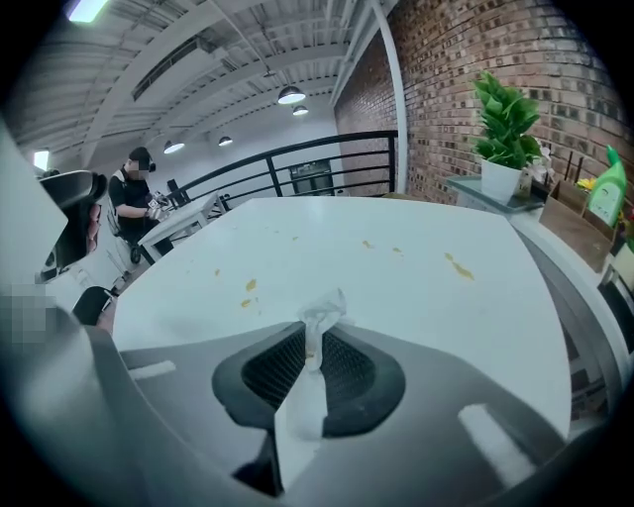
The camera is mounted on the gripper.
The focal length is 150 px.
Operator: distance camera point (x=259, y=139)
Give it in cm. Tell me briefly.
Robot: I'd say 453.0 cm.
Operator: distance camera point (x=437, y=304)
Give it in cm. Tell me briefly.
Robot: I'd say 11.0 cm.
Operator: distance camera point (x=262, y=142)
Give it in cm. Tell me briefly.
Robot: I'd say 460.9 cm.
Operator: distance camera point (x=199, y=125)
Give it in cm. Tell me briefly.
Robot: I'd say 301.4 cm.
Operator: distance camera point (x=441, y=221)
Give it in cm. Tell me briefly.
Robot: I'd say 20.7 cm.
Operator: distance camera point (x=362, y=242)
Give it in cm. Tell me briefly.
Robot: I'd say 20.9 cm.
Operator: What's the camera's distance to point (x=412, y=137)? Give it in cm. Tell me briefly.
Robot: It's roughly 112.5 cm from the lens.
